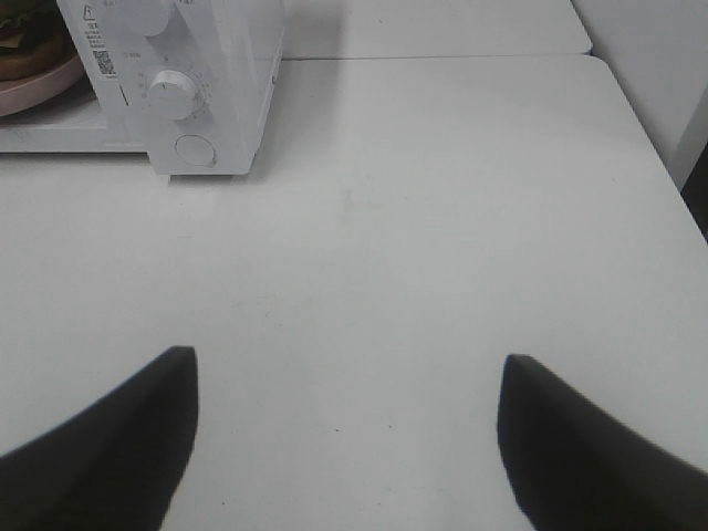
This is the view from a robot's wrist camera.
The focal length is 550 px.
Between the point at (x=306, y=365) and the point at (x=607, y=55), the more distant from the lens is the point at (x=607, y=55).
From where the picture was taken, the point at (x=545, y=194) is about 50 cm away.
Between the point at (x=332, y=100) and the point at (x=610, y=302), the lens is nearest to the point at (x=610, y=302).
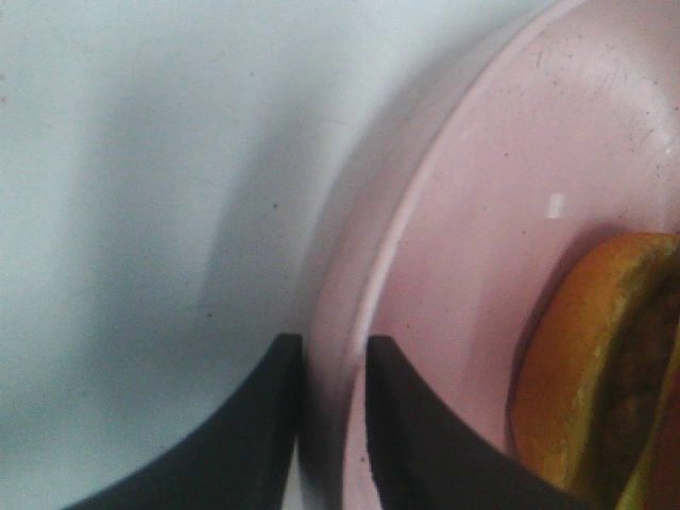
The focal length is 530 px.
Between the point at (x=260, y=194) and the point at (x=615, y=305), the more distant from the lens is the point at (x=615, y=305).
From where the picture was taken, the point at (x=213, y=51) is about 11 cm away.
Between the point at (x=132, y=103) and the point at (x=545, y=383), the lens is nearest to the point at (x=132, y=103).
